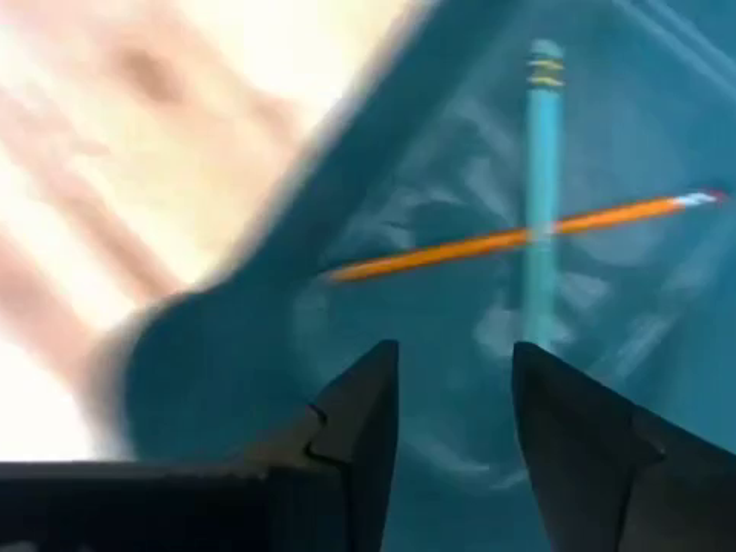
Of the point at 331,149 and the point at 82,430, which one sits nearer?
the point at 331,149

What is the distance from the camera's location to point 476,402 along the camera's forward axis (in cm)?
24.5

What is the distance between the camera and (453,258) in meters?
0.241

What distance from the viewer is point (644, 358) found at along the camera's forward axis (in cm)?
22.6

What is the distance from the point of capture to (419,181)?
0.240 metres

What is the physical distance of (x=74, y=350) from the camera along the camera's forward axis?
274mm

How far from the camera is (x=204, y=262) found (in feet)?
0.855

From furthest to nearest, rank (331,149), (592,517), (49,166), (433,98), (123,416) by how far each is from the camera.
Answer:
1. (49,166)
2. (433,98)
3. (331,149)
4. (123,416)
5. (592,517)

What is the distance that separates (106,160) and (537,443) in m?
0.254

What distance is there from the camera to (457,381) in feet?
0.806

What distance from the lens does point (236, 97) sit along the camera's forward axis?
251 millimetres

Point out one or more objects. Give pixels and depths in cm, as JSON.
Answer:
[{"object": "orange pencil", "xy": [515, 238], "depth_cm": 23.6}, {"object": "greenish pencil", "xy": [543, 184], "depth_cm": 23.2}]

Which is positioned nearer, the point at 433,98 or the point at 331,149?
the point at 331,149

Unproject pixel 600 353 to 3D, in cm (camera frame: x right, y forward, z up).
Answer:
(11.4, 23.4, -3.8)

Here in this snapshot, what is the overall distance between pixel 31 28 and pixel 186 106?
0.086m

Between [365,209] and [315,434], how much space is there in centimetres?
18.3

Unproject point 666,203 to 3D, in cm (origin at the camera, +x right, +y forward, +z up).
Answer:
(14.2, 22.2, 3.5)

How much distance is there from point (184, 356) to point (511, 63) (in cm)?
18.9
